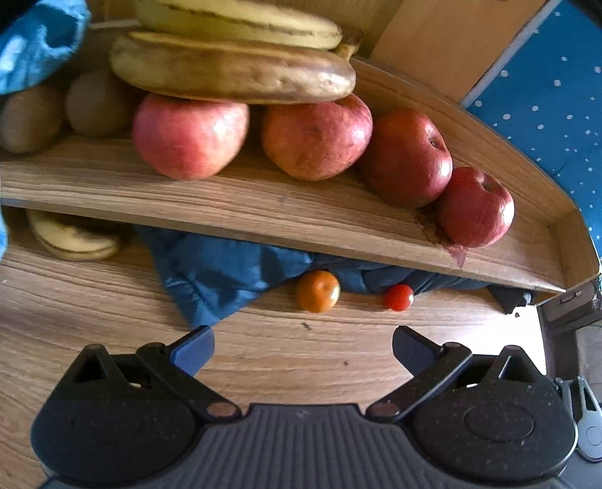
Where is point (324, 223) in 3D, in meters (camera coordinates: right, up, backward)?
(0.014, 0.022, -0.173)

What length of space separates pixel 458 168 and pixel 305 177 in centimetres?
12.3

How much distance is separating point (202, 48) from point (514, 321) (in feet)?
1.423

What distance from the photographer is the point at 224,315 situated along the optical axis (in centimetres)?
18.9

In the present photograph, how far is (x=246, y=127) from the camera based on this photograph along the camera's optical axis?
0.136 meters

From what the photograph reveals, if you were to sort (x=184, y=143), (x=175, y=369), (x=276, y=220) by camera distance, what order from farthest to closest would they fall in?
(x=276, y=220) > (x=184, y=143) > (x=175, y=369)

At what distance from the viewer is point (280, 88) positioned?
10.0 cm

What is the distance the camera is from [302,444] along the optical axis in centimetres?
4.9

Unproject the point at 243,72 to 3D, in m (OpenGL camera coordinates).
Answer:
(-0.023, 0.073, -0.090)

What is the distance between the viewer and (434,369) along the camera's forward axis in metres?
0.076

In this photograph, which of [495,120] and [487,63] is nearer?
[487,63]

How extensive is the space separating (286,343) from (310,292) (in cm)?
4.3

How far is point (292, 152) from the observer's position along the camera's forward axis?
5.79 inches

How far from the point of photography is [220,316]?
0.617 ft

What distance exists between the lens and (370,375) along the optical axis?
8.30 inches

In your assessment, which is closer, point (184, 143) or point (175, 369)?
point (175, 369)

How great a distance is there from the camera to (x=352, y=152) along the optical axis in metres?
0.149

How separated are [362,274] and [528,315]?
1.054 feet

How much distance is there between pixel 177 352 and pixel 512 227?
347 mm

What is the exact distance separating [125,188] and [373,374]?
227 millimetres

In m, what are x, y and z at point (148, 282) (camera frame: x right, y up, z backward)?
(-0.115, -0.018, -0.185)

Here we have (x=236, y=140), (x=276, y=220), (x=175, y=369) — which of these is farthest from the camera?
(x=276, y=220)
